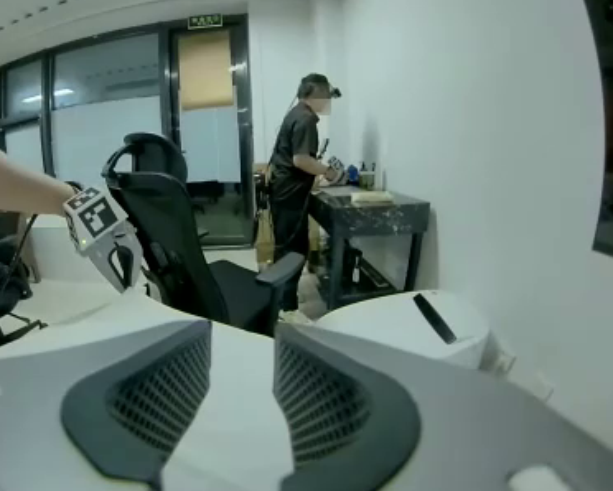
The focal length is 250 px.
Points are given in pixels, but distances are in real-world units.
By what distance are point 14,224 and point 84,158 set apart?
5.503ft

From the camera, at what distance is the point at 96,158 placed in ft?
6.64

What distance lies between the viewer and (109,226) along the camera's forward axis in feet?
1.03

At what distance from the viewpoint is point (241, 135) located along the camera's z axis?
7.875ft

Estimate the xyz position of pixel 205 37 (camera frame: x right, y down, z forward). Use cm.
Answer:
(-98.5, -221.8, 191.4)

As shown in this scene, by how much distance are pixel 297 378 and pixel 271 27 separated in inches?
106.68

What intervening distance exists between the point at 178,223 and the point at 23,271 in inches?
48.73

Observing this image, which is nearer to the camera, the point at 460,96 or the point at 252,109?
the point at 460,96

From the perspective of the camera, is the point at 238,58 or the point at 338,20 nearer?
the point at 338,20

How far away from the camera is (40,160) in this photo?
5.900 ft

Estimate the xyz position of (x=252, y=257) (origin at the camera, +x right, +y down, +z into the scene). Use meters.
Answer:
(-0.566, 0.141, 2.639)

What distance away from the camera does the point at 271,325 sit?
3.016 ft

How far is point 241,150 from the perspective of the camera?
2458 mm

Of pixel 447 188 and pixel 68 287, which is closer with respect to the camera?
pixel 447 188

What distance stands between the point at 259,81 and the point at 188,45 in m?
1.00

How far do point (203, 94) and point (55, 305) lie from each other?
97.61 inches

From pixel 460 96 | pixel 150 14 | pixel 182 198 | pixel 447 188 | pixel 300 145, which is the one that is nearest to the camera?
pixel 182 198

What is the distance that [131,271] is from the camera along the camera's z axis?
1.269 ft

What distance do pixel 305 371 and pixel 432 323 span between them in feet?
3.20

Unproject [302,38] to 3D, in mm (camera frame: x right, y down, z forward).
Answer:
(59, -1945, 1896)

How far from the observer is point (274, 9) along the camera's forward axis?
1.73 m

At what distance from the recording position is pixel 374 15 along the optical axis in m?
1.24

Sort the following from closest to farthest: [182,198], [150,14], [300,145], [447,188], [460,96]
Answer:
1. [182,198]
2. [460,96]
3. [447,188]
4. [300,145]
5. [150,14]
